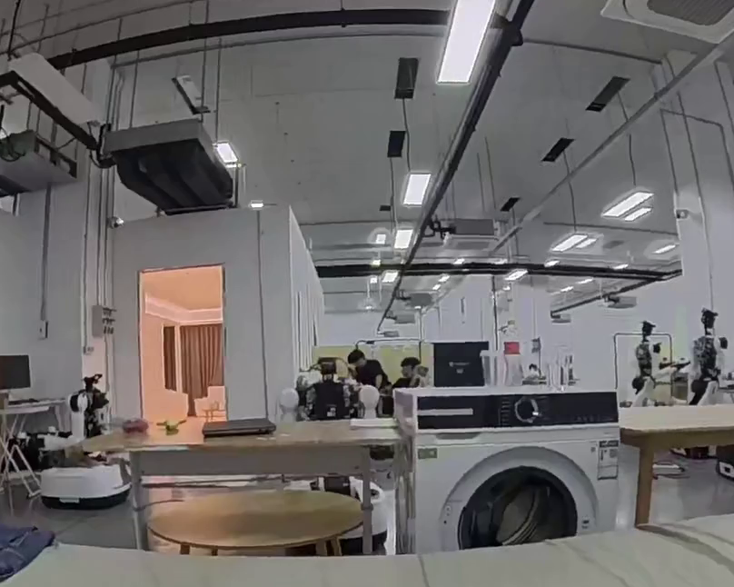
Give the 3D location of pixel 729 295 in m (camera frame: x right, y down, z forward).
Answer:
(4.597, -0.228, 5.647)

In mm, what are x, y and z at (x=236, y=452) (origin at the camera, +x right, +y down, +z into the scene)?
(-359, 432, 1341)

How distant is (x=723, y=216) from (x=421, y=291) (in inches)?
183.74

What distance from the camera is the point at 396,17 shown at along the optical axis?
148.34 inches

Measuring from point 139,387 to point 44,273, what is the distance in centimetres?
187.5

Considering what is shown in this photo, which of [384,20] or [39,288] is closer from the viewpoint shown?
[384,20]

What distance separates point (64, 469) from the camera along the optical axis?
124.70 inches

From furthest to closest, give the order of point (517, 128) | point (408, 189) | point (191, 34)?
point (517, 128) → point (408, 189) → point (191, 34)

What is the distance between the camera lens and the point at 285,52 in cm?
649.4

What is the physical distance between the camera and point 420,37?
6406 millimetres

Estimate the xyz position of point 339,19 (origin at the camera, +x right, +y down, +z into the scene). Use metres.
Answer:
(-0.171, -2.171, 3.780)

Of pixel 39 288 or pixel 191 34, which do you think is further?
pixel 39 288

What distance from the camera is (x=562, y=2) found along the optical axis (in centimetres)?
532.7

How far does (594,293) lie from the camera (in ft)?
26.502

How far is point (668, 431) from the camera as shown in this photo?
125.9cm

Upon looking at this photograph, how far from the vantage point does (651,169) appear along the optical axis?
737.6cm

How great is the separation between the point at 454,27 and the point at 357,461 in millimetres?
3409

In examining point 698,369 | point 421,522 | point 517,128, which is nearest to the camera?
point 421,522

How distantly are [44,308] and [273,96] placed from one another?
175.47 inches

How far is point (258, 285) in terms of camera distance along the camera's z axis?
6357 mm

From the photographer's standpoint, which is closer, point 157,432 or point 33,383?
point 157,432

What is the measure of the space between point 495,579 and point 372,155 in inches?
344.63

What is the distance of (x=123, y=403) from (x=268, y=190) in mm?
4644
